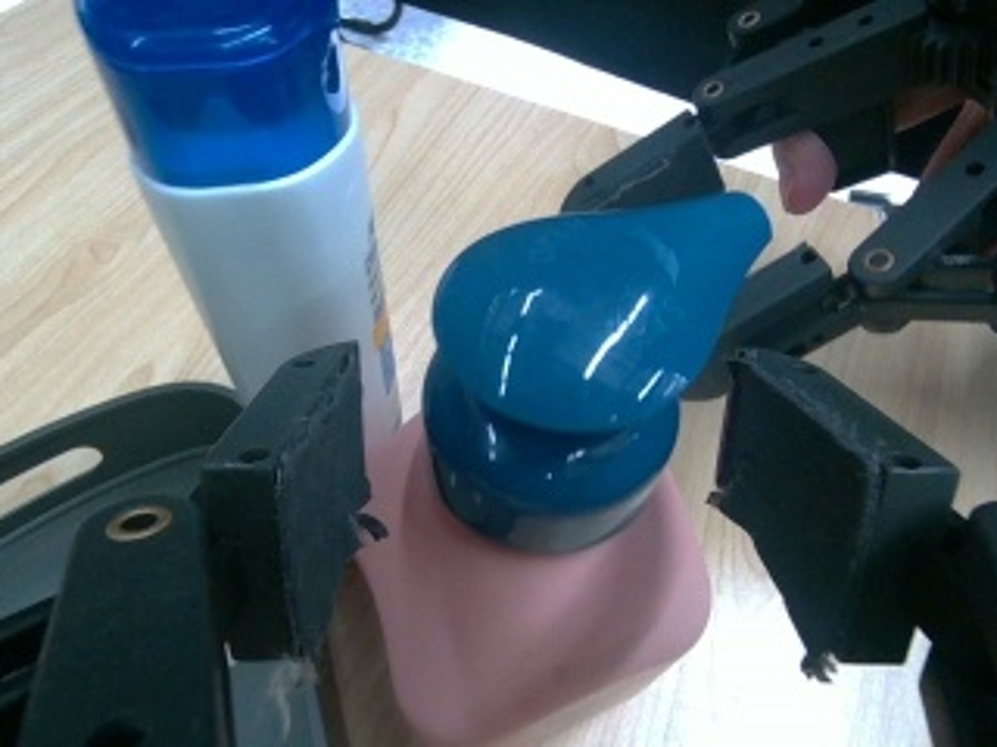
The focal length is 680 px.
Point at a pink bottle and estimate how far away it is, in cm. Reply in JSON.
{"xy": [534, 571], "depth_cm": 10.7}
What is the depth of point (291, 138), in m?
0.093
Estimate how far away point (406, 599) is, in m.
0.126
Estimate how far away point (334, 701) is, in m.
0.187
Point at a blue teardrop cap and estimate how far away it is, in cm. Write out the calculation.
Location: (581, 303)
Edges: (439, 342), (729, 303)
Apparent size = √((729 − 439)² + (342 − 303)²) = 293 px
Physical size ≈ 3.8 cm
Distance = focal length × physical size / apparent size = 680 × 3.8 / 293 = 8.8 cm
